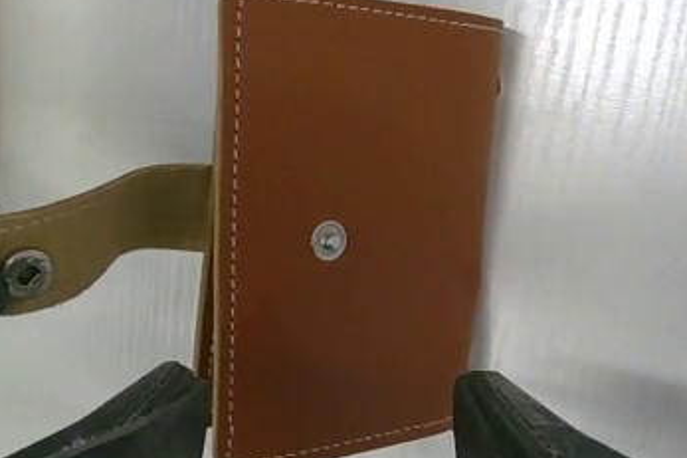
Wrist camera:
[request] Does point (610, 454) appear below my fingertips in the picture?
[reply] yes
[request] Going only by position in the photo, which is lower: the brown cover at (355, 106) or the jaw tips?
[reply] the jaw tips
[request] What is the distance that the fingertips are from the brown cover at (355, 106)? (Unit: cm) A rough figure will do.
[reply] 6cm
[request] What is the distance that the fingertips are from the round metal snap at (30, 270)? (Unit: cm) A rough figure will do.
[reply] 6cm
